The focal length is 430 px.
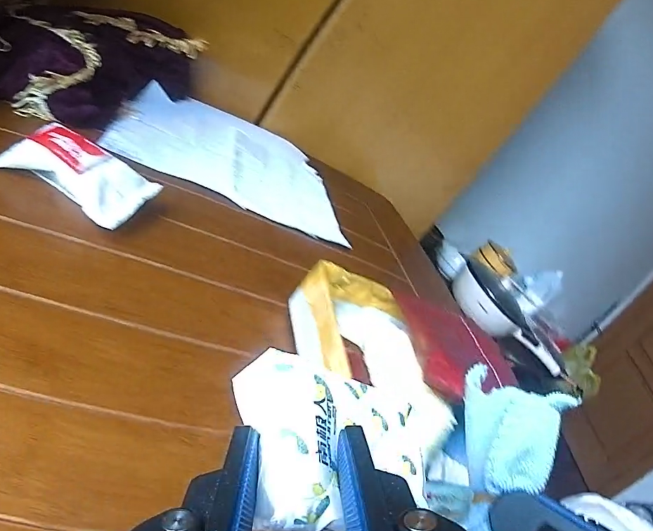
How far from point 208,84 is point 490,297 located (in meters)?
0.960

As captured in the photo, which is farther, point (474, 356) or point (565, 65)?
point (565, 65)

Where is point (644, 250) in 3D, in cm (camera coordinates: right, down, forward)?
(191.9, -16.9, 211.1)

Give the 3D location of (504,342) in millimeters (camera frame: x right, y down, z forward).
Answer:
(592, 240, 1336)

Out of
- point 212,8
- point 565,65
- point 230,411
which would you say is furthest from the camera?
point 565,65

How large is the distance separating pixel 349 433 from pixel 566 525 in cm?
8.6

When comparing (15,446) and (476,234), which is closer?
(15,446)

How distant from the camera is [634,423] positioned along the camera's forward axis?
2.071 m

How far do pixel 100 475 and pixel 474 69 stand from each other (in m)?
0.786

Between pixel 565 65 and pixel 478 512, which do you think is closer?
pixel 478 512

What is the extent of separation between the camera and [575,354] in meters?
1.750

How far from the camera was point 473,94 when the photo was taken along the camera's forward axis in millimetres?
727

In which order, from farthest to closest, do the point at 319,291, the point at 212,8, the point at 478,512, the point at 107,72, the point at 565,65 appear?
the point at 565,65
the point at 212,8
the point at 107,72
the point at 319,291
the point at 478,512

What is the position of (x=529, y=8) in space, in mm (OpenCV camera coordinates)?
(368, -476, 622)

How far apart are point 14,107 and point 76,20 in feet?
0.574

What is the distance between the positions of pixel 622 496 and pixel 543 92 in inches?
98.88

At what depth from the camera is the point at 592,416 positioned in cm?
232.5

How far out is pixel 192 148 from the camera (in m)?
0.472

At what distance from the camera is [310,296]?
309 millimetres

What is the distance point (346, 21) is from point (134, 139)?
38.2 cm

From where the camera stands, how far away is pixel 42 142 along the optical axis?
0.258 m

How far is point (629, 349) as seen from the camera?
2270 millimetres

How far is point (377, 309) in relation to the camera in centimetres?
36.7
